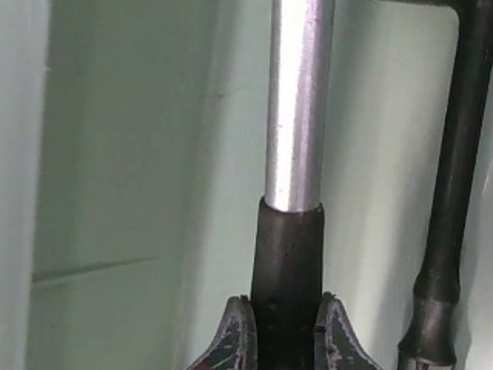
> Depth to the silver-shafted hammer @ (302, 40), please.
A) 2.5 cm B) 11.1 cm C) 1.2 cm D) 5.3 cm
B
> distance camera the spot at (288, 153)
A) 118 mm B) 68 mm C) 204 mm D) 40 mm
A
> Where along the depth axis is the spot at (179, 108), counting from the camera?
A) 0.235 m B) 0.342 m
A
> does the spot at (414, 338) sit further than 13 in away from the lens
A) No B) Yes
A
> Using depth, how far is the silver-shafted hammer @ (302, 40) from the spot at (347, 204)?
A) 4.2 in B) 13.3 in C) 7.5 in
A
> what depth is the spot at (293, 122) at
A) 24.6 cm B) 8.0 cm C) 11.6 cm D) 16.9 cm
C
